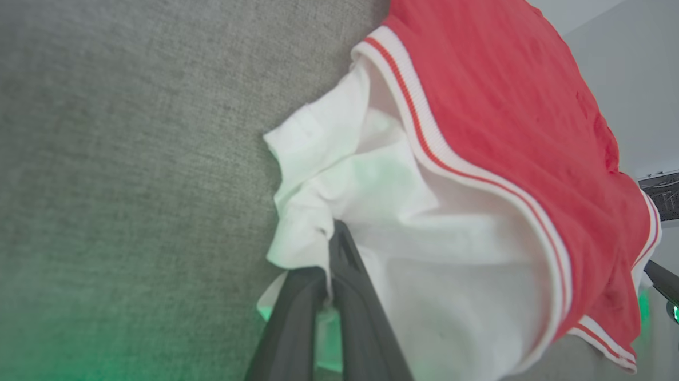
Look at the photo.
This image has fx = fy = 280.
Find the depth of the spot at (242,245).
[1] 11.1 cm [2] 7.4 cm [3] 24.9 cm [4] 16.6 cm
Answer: 2
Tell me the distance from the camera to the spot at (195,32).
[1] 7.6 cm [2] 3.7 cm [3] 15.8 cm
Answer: 1
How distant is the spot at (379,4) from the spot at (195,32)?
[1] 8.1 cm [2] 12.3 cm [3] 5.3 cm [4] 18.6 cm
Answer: 1
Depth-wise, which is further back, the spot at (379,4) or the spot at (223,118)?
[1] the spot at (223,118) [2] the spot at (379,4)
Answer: 2
